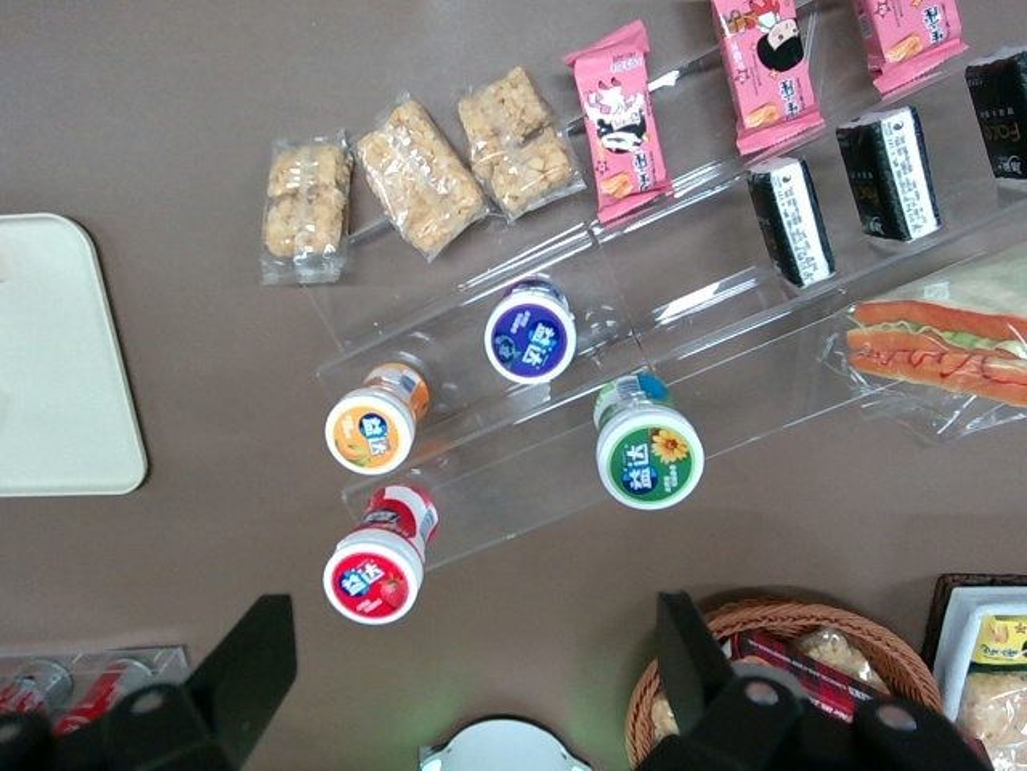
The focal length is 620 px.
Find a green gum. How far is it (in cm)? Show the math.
Position in the image: (650, 455)
Edges: (597, 470), (686, 419)
Size in pixels = √((686 − 597)² + (470 − 419)²) = 103 px
Actual size ≈ 5.3 cm
Depth = focal length × actual size / size in pixels = 620 × 5.3 / 103 = 31.9 cm
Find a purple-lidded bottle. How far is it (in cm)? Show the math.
Position in the image: (530, 336)
Edges: (483, 339), (575, 327)
Size in pixels = √((575 − 483)² + (339 − 327)²) = 93 px
Actual size ≈ 5.5 cm
Depth = focal length × actual size / size in pixels = 620 × 5.5 / 93 = 36.7 cm
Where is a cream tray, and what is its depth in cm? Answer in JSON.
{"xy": [56, 355], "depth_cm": 57.3}
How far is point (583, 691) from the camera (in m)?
0.654
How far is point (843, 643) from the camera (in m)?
0.572
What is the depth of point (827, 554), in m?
0.591
